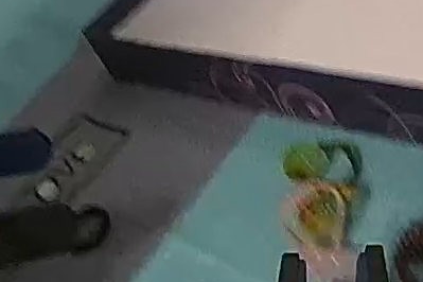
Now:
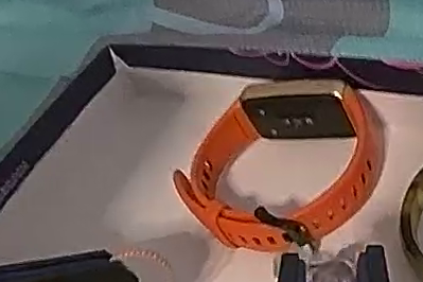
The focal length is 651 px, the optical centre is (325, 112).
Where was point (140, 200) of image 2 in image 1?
out of view
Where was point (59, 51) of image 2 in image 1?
out of view
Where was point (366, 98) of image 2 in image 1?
out of view
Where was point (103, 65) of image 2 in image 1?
out of view
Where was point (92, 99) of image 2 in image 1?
out of view
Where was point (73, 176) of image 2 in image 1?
out of view
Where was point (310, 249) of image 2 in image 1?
out of view
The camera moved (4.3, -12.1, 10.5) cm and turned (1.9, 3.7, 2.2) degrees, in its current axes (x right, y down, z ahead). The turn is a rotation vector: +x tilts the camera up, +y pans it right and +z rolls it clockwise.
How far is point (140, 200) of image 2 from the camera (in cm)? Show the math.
Match in image 1: out of view, so can't triangulate
Estimated depth ≈ 24.9 cm
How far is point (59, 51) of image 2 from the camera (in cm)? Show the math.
Match in image 1: out of view, so can't triangulate
Estimated depth ≈ 39.5 cm
